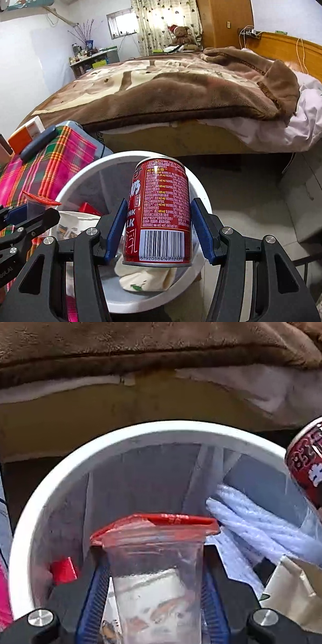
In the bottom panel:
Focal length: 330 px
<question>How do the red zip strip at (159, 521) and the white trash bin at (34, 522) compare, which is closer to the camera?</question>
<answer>red zip strip</answer>
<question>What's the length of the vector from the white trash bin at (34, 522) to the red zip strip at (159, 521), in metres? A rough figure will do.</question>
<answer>0.11</answer>
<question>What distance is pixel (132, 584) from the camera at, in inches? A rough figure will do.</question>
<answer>4</answer>
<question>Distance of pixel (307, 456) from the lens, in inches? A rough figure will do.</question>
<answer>7</answer>
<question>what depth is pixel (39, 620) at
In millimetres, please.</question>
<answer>76</answer>
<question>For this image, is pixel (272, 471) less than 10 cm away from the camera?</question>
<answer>no</answer>
